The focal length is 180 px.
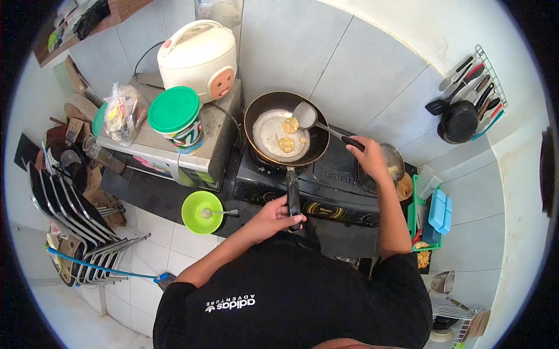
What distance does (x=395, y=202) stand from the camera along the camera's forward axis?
1.237ft

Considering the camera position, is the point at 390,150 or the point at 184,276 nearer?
the point at 184,276

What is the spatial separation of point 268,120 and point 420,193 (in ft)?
2.91

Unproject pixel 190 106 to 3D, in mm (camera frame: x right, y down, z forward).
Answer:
(-169, -123, 290)

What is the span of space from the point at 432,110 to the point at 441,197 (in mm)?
508

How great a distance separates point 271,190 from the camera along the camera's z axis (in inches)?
24.48

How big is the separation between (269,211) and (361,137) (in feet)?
1.02

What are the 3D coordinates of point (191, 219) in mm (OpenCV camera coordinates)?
(-312, 166, 558)

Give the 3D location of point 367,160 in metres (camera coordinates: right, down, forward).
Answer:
(0.223, -0.031, 0.424)

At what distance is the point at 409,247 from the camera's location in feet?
1.15

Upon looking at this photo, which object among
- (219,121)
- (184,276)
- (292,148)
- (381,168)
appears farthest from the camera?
(292,148)

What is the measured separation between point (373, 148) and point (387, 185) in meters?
0.10

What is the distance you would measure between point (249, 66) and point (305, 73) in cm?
20.2

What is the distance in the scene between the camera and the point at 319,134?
650 millimetres

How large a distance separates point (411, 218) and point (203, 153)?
101.4 cm

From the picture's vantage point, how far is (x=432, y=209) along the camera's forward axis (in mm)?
675

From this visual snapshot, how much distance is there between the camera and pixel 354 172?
0.68m

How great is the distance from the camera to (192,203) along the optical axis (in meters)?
0.58

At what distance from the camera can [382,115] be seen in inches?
26.02

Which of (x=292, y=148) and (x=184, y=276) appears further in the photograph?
(x=292, y=148)

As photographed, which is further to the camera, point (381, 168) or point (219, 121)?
point (219, 121)

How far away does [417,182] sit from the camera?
31.41 inches

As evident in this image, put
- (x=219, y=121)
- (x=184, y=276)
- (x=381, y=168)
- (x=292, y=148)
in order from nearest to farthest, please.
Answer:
(x=184, y=276) < (x=381, y=168) < (x=219, y=121) < (x=292, y=148)
